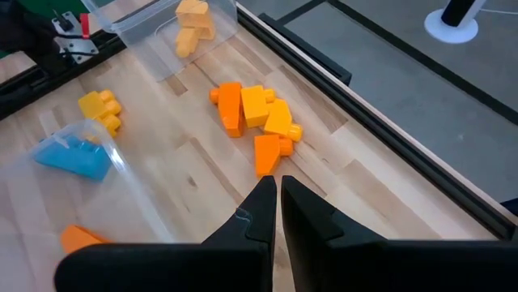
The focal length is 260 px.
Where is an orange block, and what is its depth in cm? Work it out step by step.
Position in the image: (273, 146)
Edge pixels: (273, 134), (275, 168)
Apparent span = sqrt((275 - 273)**2 + (168 - 134)**2) = 34 px
Physical span ~ 5.3 cm
Depth = focal length * physical span / apparent span = 260 * 5.3 / 34 = 40.5 cm
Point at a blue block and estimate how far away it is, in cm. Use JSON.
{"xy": [83, 159], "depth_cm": 42.6}
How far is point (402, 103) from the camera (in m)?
1.411
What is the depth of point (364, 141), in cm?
42.4
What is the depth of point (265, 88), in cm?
49.2
